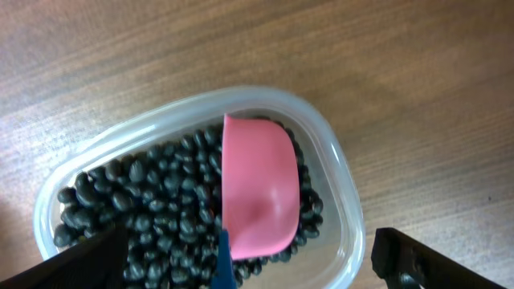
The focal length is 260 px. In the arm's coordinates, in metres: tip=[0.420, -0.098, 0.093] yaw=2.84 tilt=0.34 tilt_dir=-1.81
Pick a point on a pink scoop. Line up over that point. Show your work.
Pink scoop: at (259, 175)
Spot straight below the gripper: (255, 213)
Offset right in the picture ≈ 0.002 m
Offset up in the picture ≈ 0.017 m
Picture right, in the arm's axes = (cos(yaw), sin(yaw)) = (cos(2.84), sin(2.84)) = (-0.955, 0.297)
Picture up, in the arm's axes = (-sin(yaw), cos(yaw)) = (-0.297, -0.955)
Move = offset right × picture right + offset up × picture up = 0.002 × (-0.955, 0.297) + 0.017 × (-0.297, -0.955) = (-0.007, -0.016) m
Goal = tip + move = (0.420, -0.098) + (-0.007, -0.016) = (0.413, -0.114) m
Length of the move = √((-0.007)² + (-0.016)²) = 0.017 m
Lined up before the move (within 0.02 m)? 0.017 < 0.02, so yes
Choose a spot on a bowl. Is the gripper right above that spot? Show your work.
Bowl: at (324, 267)
Spot straight below the gripper: (255, 213)
Offset right in the picture ≈ 0.052 m
Offset up in the picture ≈ -0.072 m
Picture right, in the arm's axes = (cos(yaw), sin(yaw)) = (cos(2.84), sin(2.84)) = (-0.955, 0.297)
Picture up, in the arm's axes = (-sin(yaw), cos(yaw)) = (-0.297, -0.955)
Move = offset right × picture right + offset up × picture up = 0.052 × (-0.955, 0.297) + (-0.072) × (-0.297, -0.955) = (-0.028, 0.084) m
Goal = tip + move = (0.420, -0.098) + (-0.028, 0.084) = (0.392, -0.014) m
Length of the move = √((-0.028)² + 0.084²) = 0.089 m
Lined up (within 0.02 m)? 0.089 ≥ 0.02, so no
